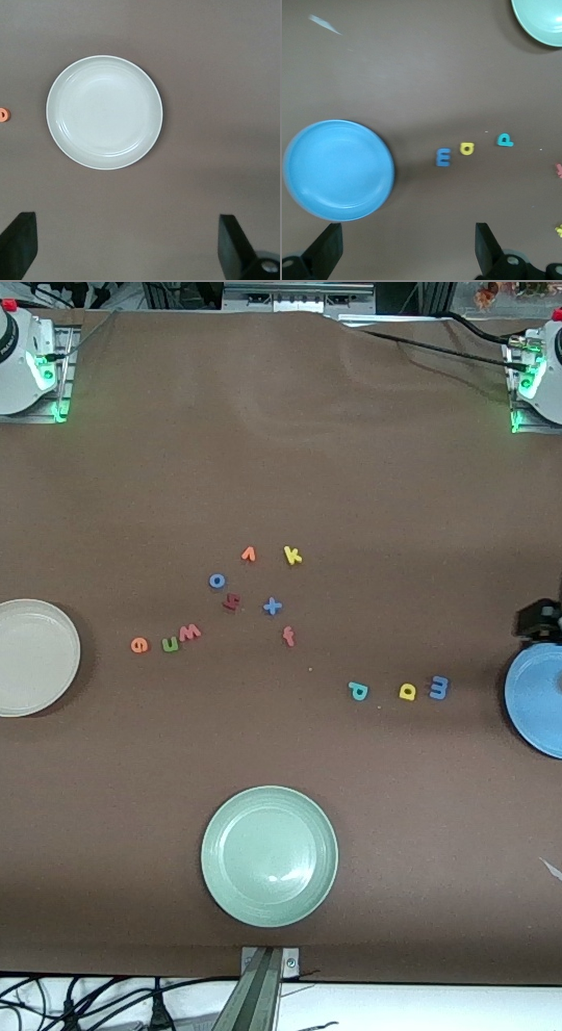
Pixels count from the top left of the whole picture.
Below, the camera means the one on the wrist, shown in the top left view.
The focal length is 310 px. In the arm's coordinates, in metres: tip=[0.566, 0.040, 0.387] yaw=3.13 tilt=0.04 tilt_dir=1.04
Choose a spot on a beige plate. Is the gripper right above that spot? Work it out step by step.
Beige plate: pixel (105, 113)
Spot straight below the gripper: (147, 109)
Offset right in the image ≈ -0.075 m
Offset up in the image ≈ -0.007 m
Image right, in the arm's axes = (cos(yaw), sin(yaw)) = (cos(3.13), sin(3.13)) = (-1.000, 0.012)
Image up, in the arm's axes = (-sin(yaw), cos(yaw)) = (-0.012, -1.000)
Move = offset right · image right + offset up · image up = -0.075 · (-1.000, 0.012) + (-0.007) · (-0.012, -1.000) = (0.075, 0.006) m
New position = tip + move = (0.566, 0.040) + (0.075, 0.006) = (0.641, 0.046) m
Length of the move = √(0.075² + 0.006²) = 0.075 m
Lined up (within 0.02 m)? 0.075 ≥ 0.02, so no
